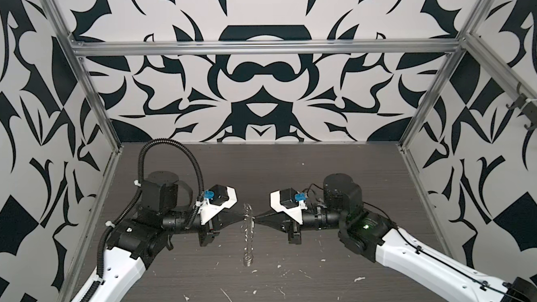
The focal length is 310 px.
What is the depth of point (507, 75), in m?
0.768
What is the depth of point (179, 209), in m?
0.609
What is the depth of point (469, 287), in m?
0.450
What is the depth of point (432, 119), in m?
1.106
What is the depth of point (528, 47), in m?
0.735
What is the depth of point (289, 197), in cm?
55.8
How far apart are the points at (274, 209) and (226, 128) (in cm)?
69.4
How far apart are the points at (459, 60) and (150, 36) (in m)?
0.969
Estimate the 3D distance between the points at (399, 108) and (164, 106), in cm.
87.8
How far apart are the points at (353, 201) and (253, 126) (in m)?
0.713
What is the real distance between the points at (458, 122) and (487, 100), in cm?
12.0
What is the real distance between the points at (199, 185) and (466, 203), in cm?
85.4
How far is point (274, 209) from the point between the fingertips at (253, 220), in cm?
10.2
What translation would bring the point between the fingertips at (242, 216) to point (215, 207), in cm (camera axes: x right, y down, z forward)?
-4.8, -3.2, -10.6
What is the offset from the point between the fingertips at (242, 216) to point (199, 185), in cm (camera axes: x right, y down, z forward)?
-7.7, -7.4, -12.0
